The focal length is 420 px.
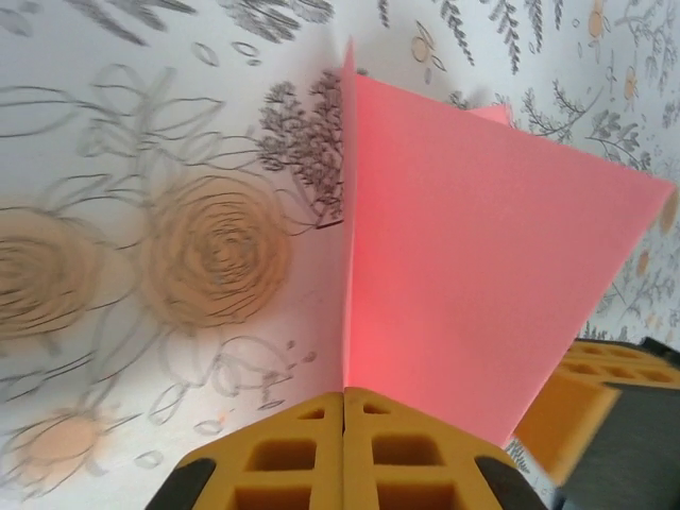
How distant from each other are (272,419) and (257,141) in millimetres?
66

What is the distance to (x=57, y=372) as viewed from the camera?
0.09 metres

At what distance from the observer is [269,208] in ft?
0.37

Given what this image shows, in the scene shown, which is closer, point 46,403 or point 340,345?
point 46,403

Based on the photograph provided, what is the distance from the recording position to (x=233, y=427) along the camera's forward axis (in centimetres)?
11.7

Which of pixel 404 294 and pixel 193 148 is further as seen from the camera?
pixel 404 294

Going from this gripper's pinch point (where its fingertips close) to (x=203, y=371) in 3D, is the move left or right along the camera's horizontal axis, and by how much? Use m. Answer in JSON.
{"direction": "left", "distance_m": 0.036}

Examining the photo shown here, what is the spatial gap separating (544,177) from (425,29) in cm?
6.8

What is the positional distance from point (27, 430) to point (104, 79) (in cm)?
7.4

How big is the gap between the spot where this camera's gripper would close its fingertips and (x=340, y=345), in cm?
4.3

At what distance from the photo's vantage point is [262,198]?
110mm

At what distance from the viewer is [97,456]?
9.6 centimetres

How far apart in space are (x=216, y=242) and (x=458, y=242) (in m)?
0.06

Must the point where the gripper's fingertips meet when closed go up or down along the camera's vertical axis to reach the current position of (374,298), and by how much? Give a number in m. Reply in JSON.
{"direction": "up", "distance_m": 0.022}

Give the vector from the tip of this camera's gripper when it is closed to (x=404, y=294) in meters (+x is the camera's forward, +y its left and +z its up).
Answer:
(0.028, -0.018, 0.023)

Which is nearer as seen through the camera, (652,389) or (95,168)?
(95,168)

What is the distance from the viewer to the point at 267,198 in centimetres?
11.1

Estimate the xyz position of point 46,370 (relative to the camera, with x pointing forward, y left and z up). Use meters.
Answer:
(0.087, 0.060, -0.024)

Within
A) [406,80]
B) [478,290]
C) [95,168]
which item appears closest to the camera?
[95,168]

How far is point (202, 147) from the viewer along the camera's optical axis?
98mm

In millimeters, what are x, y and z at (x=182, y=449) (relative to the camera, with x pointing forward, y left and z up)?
(108, 40, -51)

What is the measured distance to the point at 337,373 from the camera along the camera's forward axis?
138mm

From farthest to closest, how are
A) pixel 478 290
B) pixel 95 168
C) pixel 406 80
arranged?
pixel 406 80 → pixel 478 290 → pixel 95 168

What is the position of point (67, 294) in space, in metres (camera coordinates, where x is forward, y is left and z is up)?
(0.087, 0.056, -0.008)

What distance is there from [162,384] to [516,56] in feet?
0.57

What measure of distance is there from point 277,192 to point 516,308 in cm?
7.0

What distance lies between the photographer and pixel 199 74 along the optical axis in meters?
0.10
